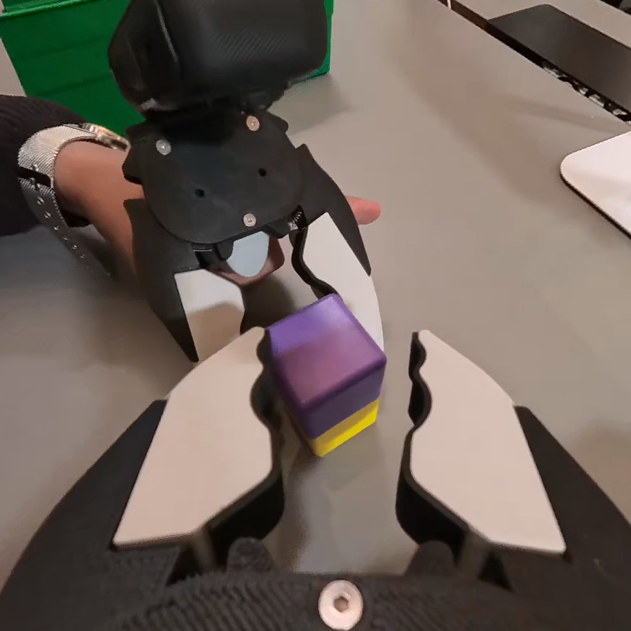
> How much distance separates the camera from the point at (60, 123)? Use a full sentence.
The point at (60, 123) lies at roughly 9.2 in from the camera.
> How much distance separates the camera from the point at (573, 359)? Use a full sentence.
The point at (573, 359) lies at roughly 8.6 in from the camera.
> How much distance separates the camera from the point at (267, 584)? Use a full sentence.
The point at (267, 584) lies at roughly 1.9 in from the camera.
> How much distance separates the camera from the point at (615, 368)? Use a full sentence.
The point at (615, 368) lies at roughly 8.4 in from the camera.
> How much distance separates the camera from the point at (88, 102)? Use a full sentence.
The point at (88, 102) lies at roughly 14.1 in from the camera.
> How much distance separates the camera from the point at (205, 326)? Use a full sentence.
The point at (205, 326) lies at roughly 6.7 in from the camera.
